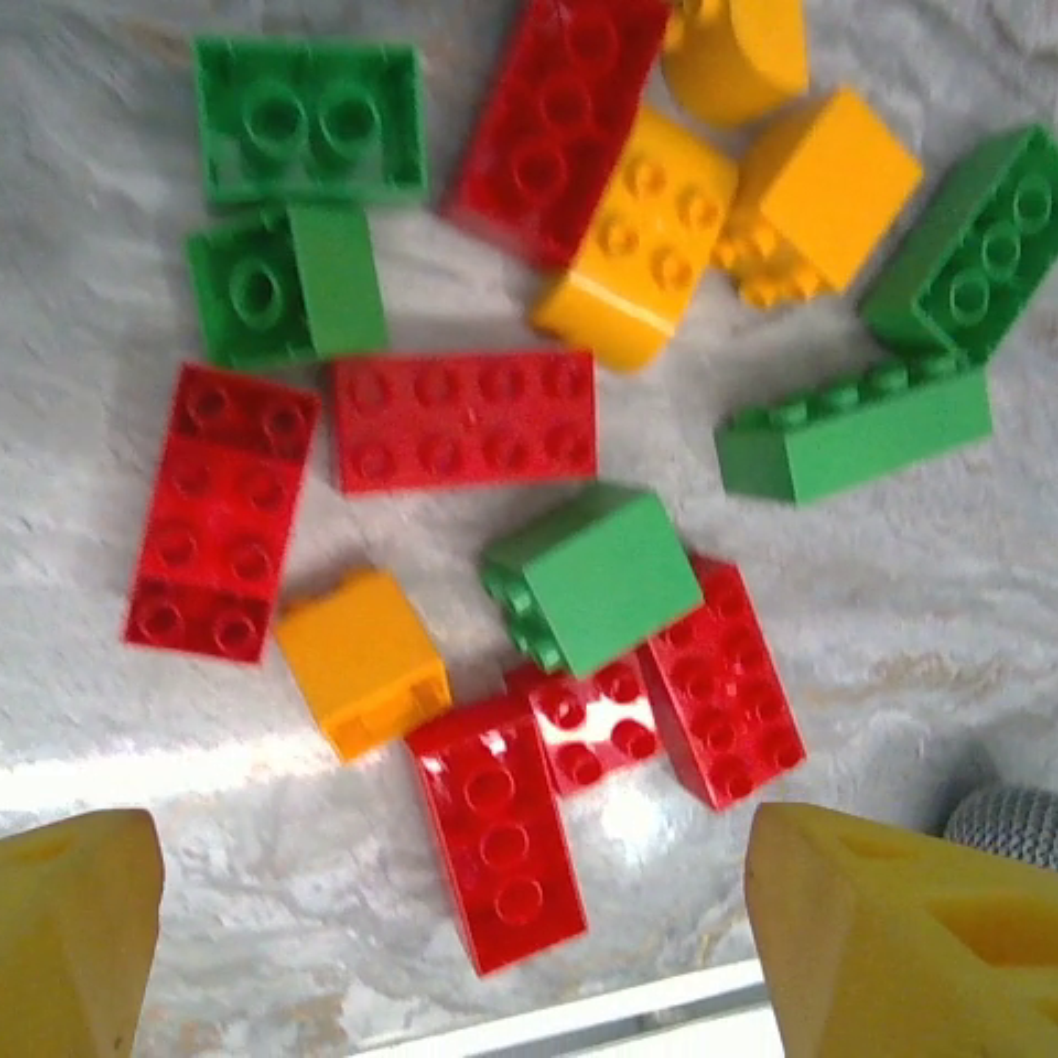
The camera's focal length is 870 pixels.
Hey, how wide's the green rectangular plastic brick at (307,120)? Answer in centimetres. 3.2
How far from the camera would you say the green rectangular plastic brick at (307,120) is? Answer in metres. 0.185
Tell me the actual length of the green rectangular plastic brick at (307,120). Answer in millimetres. 47
